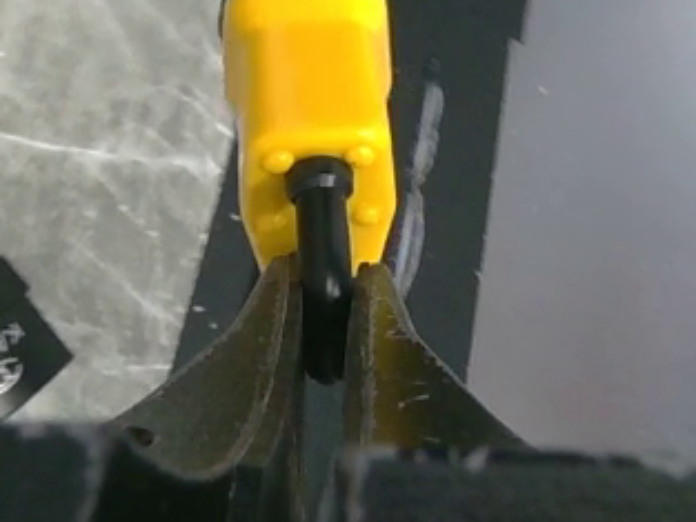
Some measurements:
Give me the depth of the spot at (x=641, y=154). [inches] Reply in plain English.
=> That's 22 in.
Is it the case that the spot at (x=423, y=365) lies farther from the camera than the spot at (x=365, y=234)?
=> No
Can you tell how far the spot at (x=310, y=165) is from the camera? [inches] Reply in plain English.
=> Roughly 5 in.
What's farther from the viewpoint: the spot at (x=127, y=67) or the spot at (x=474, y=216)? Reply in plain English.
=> That's the spot at (x=474, y=216).
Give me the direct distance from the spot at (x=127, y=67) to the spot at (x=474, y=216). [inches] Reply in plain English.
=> Around 8 in.
